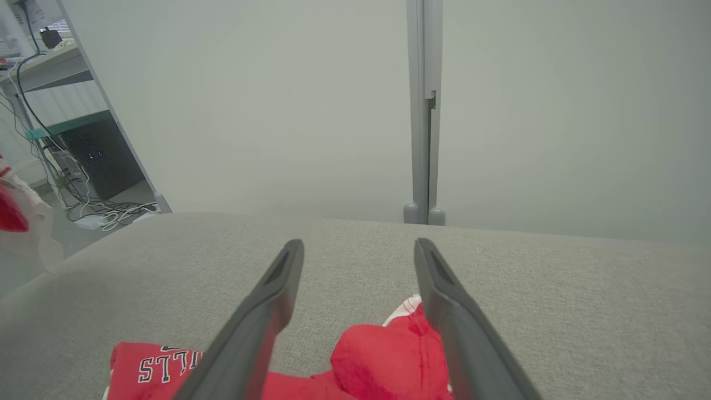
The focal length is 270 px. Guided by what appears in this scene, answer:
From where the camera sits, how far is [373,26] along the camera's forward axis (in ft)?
1.724

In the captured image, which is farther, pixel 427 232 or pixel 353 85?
pixel 353 85

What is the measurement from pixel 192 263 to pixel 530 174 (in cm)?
62.7

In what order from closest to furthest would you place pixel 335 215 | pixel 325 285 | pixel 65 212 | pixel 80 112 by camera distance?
1. pixel 325 285
2. pixel 335 215
3. pixel 65 212
4. pixel 80 112

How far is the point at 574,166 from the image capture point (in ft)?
1.695

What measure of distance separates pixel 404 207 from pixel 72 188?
2.297 m

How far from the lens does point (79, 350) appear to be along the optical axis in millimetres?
262

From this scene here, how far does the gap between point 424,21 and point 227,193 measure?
750 mm

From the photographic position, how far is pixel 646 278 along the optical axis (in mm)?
257

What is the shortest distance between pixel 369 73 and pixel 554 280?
0.511 metres

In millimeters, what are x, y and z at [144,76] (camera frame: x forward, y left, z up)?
(772, 609, 423)

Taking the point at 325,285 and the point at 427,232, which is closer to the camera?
the point at 325,285

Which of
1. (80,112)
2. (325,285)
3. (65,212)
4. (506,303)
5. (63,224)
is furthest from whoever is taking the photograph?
(80,112)

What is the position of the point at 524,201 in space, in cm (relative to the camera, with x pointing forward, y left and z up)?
(58.7, -36.6, 4.6)

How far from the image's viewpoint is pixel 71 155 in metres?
1.619

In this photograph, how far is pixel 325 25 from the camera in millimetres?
552

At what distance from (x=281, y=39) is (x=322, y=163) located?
29.1 cm

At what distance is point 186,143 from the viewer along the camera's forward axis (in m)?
0.858

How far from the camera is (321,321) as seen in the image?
0.827ft

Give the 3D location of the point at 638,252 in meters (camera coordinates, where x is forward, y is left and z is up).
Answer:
(0.294, -0.317, -0.033)

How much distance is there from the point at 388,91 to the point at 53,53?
120.7cm

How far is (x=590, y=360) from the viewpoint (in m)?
0.193

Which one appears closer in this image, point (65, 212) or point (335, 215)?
point (335, 215)
